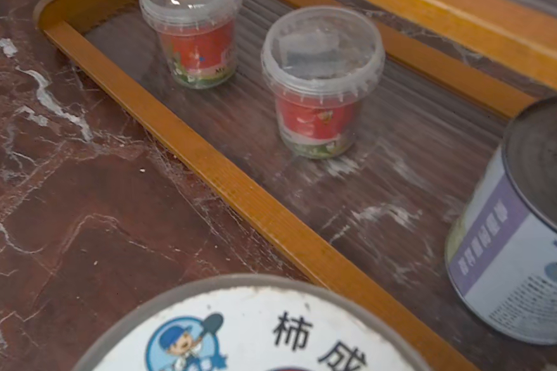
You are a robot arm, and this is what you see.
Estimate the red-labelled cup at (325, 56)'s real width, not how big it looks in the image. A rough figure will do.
Roughly 6 cm.
